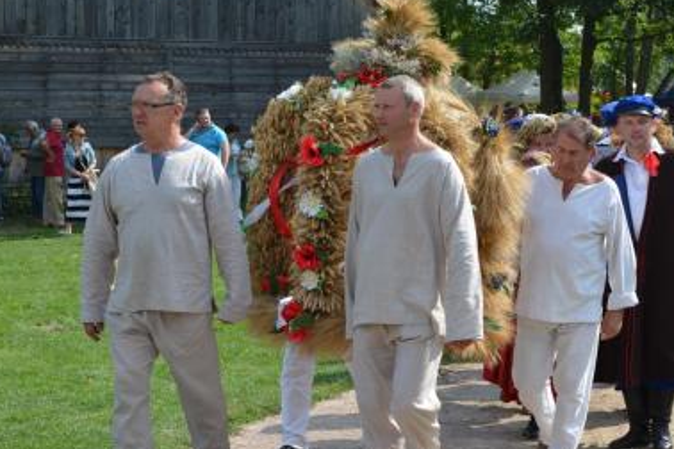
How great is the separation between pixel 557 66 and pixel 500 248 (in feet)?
99.7

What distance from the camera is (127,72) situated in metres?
33.9

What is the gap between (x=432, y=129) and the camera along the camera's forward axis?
307 inches

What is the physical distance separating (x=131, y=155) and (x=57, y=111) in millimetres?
26276

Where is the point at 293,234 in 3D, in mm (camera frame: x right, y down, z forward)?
(-219, 49, 7853)

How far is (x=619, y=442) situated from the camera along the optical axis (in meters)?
9.06

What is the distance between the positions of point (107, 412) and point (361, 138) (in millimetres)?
3085

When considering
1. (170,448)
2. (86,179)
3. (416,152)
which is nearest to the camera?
(416,152)

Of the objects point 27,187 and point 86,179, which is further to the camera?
point 27,187

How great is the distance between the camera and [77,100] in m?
33.4

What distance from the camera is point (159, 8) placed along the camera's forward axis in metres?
34.0

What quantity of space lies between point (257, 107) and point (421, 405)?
92.7 ft

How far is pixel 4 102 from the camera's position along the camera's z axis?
1288 inches

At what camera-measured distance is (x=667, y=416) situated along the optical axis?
29.3 feet

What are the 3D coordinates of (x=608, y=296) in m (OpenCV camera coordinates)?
(1.44, 0.38, 8.25)

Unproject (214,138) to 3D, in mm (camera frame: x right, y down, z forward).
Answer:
(-1277, -904, 16418)

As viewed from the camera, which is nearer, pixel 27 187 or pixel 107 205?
pixel 107 205

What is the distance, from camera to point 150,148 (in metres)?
7.50

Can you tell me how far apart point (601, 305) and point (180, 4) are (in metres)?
27.1

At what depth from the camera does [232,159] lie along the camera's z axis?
24.7m

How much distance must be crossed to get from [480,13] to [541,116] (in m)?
45.9

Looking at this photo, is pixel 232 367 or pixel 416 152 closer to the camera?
pixel 416 152

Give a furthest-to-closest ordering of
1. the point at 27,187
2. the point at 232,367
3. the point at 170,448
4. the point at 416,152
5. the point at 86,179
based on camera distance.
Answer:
1. the point at 27,187
2. the point at 86,179
3. the point at 232,367
4. the point at 170,448
5. the point at 416,152
